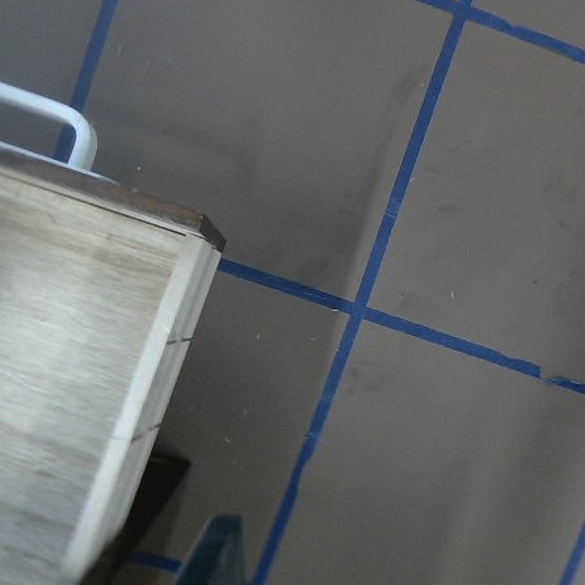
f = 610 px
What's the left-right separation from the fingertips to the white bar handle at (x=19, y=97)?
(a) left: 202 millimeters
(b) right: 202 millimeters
a
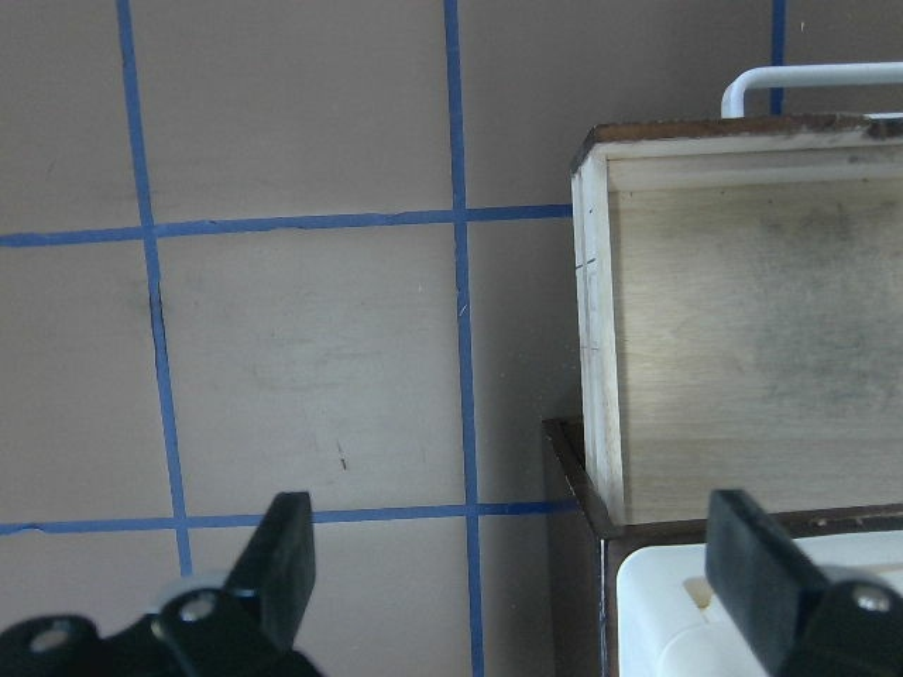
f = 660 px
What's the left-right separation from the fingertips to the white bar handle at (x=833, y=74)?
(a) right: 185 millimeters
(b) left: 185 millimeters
a
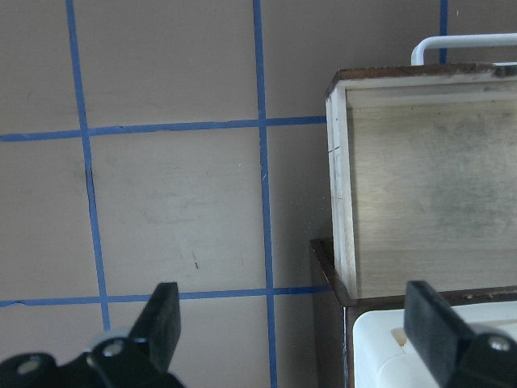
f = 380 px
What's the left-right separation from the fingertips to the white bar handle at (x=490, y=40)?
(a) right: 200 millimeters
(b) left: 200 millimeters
a
